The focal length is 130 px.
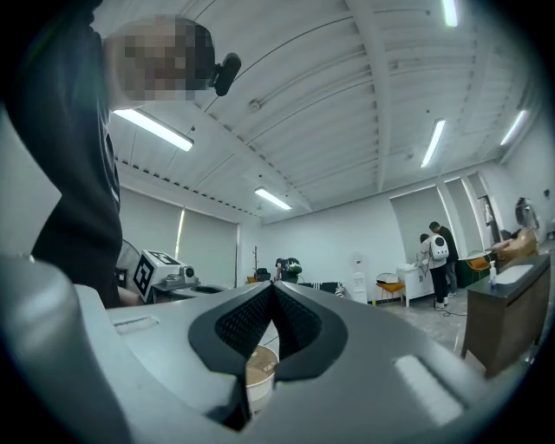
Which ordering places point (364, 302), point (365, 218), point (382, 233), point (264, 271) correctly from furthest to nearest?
point (264, 271) → point (365, 218) → point (382, 233) → point (364, 302)

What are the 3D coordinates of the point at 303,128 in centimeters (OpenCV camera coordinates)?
(38.7, -120.5, 155.2)

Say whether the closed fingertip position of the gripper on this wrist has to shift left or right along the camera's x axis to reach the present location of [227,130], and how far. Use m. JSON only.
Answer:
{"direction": "left", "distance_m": 0.621}

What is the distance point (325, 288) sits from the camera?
303.4cm

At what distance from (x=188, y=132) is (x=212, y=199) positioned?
1.99m

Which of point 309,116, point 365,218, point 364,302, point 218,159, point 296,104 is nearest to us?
point 296,104

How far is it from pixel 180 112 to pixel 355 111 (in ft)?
7.07

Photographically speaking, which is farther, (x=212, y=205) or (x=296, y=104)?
(x=212, y=205)

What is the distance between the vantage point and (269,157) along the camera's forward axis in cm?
204.4

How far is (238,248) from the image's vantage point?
12.704 feet

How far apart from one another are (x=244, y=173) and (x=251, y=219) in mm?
2202

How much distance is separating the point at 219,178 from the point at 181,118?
52.96 inches

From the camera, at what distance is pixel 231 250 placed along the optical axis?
12.388 ft

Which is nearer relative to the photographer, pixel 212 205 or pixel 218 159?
pixel 218 159

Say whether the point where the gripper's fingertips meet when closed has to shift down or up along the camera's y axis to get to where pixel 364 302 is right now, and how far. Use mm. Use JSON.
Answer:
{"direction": "down", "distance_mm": 1806}

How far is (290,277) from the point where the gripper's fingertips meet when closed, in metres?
2.86

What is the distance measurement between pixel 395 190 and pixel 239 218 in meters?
4.50

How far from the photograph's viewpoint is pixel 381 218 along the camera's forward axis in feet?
9.03

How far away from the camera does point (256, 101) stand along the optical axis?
118.2 centimetres

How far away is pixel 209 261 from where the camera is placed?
313.4 centimetres

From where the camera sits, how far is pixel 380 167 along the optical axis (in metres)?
2.05

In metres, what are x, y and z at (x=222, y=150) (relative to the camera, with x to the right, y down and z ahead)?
(-0.815, -1.042, 1.816)

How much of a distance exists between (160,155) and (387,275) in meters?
5.01

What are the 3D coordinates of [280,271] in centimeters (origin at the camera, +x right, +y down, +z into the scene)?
(11.7, 120.1, 278.9)

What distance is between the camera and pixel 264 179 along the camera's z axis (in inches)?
102.12

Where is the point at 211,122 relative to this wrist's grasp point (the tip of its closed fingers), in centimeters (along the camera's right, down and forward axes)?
(-77.3, -121.3, 118.9)

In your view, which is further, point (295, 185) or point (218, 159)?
point (295, 185)
